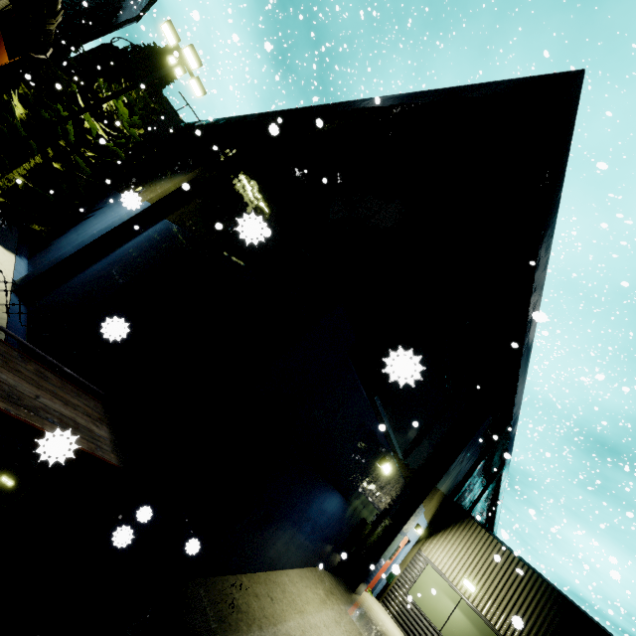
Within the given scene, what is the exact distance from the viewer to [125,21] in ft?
76.4

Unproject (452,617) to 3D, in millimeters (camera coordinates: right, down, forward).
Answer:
(5078, 11299, 11992)

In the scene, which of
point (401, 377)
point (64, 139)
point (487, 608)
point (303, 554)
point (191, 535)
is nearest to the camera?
point (401, 377)

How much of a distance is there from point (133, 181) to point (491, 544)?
24.9 meters

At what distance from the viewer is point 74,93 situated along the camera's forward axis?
43.1ft

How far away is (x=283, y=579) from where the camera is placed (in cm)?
726

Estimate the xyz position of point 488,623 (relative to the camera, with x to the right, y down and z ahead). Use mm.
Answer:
(6163, 11051, 11500)

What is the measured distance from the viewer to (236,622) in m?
5.39

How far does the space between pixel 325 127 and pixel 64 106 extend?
11.2 metres

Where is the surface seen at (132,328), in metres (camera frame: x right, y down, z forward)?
(-3.97, 0.22, 6.81)

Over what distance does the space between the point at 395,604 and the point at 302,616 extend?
8.65 metres

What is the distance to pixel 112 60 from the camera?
1491 centimetres

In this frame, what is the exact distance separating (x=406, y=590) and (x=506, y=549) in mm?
4320

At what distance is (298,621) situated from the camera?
253 inches

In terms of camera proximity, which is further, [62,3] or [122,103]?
[122,103]

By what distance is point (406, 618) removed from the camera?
40.3ft

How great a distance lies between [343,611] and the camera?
7781 mm

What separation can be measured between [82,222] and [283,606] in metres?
17.4

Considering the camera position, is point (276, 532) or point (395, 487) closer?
point (276, 532)

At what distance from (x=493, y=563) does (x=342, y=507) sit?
351 inches

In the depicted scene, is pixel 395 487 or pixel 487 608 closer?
pixel 395 487

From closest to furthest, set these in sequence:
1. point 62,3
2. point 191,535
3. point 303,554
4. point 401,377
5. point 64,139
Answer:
point 401,377 → point 191,535 → point 303,554 → point 62,3 → point 64,139

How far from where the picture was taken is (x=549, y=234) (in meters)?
7.27
